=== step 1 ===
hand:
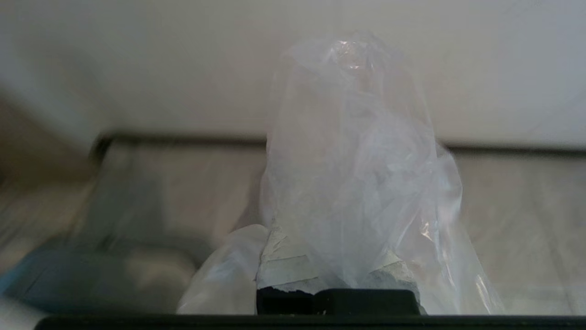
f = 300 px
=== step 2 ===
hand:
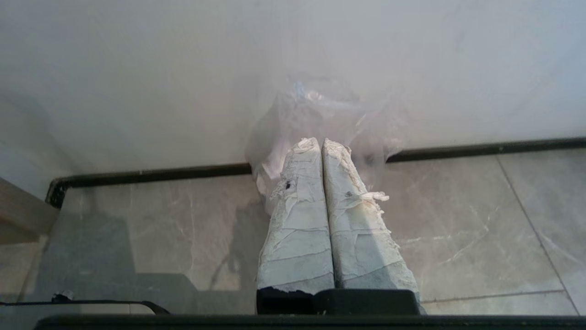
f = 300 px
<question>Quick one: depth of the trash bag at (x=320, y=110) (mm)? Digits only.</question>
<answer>431</answer>
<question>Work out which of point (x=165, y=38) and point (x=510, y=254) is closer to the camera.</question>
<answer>point (x=165, y=38)</answer>
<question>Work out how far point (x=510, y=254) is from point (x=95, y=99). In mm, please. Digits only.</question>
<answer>978</answer>
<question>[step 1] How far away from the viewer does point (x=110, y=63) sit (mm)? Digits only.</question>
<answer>606</answer>
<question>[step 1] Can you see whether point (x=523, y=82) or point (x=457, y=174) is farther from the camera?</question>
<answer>point (x=457, y=174)</answer>
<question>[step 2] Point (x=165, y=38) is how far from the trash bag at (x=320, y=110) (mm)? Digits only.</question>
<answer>279</answer>
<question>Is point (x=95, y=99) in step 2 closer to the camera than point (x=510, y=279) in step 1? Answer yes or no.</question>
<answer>yes</answer>
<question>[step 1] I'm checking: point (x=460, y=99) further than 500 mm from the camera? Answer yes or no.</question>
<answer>yes</answer>
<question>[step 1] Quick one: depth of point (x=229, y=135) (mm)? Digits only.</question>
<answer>842</answer>
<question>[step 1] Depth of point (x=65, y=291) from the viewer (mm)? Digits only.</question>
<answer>473</answer>
